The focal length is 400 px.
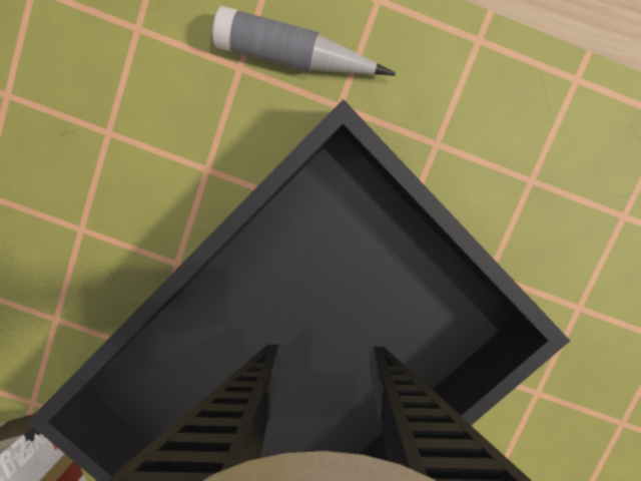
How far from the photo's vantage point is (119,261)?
0.228 metres

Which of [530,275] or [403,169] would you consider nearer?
[403,169]

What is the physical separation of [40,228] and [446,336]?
0.237 meters

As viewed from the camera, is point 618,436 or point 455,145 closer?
point 455,145

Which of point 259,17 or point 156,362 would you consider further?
point 156,362

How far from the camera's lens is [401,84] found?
213 mm

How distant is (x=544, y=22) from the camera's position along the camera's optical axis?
0.684ft

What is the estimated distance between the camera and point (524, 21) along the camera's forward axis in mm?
209

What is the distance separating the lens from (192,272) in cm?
19.0

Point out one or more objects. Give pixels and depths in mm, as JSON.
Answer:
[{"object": "tray", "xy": [315, 302], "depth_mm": 228}, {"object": "marker", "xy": [286, 44], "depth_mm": 192}]

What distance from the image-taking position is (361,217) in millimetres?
221

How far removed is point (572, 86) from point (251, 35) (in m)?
0.167

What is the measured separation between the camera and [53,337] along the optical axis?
23.5cm

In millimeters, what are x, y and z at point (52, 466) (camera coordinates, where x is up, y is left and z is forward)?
(-128, 152, 228)

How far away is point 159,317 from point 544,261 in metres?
0.220

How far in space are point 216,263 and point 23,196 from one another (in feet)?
0.369

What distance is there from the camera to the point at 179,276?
191mm

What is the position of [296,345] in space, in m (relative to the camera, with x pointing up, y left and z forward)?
(-0.060, 0.014, 0.232)
